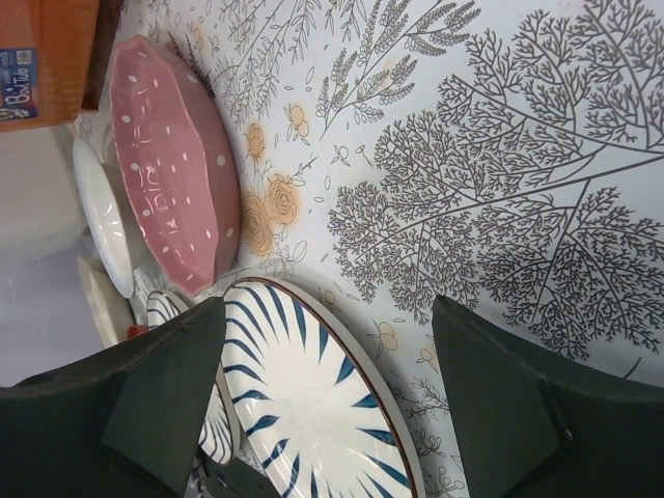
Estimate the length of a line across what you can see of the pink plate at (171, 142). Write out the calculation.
Real span ≈ 17.2 cm
Edge pixels: (134, 38), (215, 280)
Span in pixels = √((215 − 134)² + (280 − 38)²) = 255 px
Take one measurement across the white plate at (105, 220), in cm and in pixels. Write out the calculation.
Real span ≈ 15.7 cm
Edge pixels: (82, 140), (133, 281)
Span in pixels = √((133 − 82)² + (281 − 140)²) = 150 px
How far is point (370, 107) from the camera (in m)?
0.166
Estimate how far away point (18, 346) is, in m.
0.788
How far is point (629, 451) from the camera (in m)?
0.055
